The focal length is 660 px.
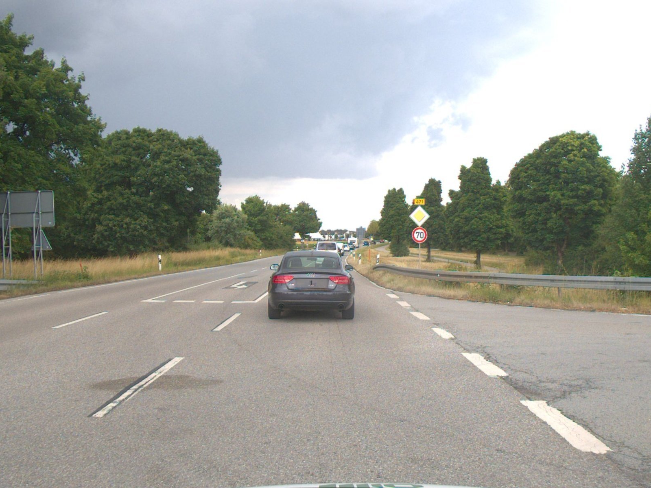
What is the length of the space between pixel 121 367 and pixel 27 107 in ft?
83.0

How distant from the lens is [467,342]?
35.0ft

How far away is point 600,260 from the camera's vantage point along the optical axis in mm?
59963

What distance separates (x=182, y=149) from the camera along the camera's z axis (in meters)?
51.1

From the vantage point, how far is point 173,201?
2006 inches

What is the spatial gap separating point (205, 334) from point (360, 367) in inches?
151

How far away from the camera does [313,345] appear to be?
10.0 m

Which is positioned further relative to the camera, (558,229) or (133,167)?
(133,167)

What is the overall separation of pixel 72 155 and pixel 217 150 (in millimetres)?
18971

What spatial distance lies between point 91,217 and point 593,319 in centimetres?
4313

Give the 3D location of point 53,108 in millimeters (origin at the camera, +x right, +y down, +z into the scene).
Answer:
(-12712, -6044, 30845)

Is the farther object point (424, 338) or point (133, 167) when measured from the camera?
point (133, 167)

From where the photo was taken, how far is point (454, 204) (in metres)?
64.2

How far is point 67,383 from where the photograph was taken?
286 inches

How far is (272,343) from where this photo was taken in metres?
10.4

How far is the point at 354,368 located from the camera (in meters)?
8.28

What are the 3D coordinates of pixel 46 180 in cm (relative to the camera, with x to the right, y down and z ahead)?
(-1322, -286, 3139)

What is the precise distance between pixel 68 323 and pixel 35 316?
179 centimetres

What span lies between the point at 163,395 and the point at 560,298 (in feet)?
42.4

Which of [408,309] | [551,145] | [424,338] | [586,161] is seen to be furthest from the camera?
[551,145]

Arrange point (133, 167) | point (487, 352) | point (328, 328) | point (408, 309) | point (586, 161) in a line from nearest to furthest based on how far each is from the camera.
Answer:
point (487, 352) < point (328, 328) < point (408, 309) < point (586, 161) < point (133, 167)

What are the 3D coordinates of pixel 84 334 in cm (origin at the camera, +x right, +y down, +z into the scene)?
(-412, 147, 1130)
